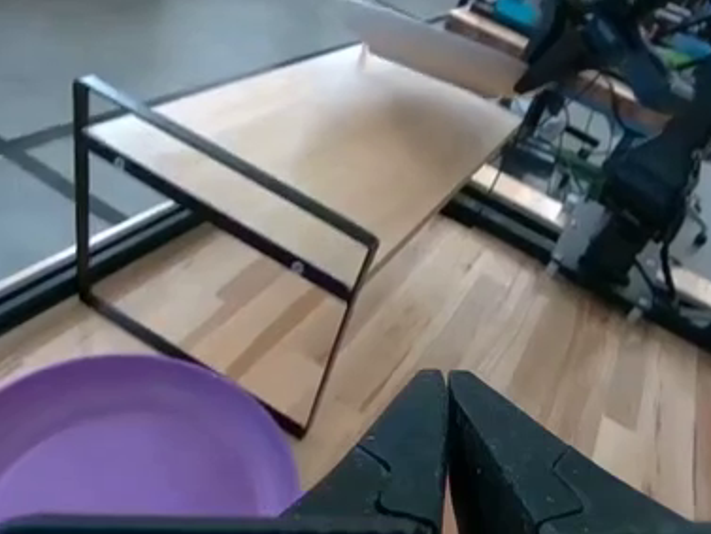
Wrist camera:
### What distance separates the purple plate near (89,476) from the camera?
36.3 cm

### What distance separates the shelf board near (336,136) from the camera?
47.9 cm

### What distance separates pixel (99,61) from the camera?
270.6 cm

### What distance separates pixel (504,459) from the camera?
7.0 cm

### What distance separates pixel (238,59) from the camera?
314.4 cm

### What distance separates pixel (65,133) from the camera?
222.0 cm

### Depth estimate for pixel (330,91), please.
54.8 cm

### Distance to pixel (16,25) exceeds distance to pixel (502,504) by how much?
267.6 cm

